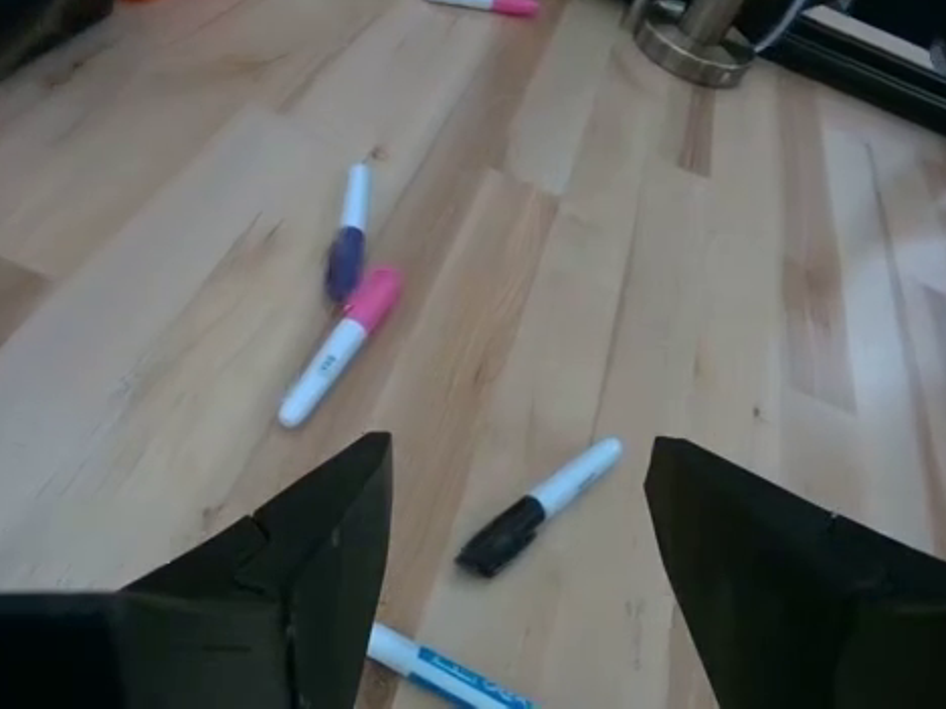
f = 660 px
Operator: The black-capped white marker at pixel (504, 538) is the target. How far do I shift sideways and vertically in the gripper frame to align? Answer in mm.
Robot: Right 3 mm, down 85 mm.
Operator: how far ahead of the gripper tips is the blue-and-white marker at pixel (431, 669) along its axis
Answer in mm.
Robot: 57 mm.
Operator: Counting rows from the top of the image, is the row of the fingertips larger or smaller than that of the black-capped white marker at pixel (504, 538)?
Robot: Smaller.
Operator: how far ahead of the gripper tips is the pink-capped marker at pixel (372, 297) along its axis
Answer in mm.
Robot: 170 mm.
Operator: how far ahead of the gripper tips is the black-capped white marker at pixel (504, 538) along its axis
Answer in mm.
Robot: 97 mm.
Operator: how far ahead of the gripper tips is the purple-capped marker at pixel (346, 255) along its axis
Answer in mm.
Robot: 188 mm.
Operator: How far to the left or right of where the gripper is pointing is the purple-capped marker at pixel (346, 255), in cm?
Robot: Left 6.3 cm.
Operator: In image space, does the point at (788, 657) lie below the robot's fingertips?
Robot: Yes.
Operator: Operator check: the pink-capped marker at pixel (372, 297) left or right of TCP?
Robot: Left.
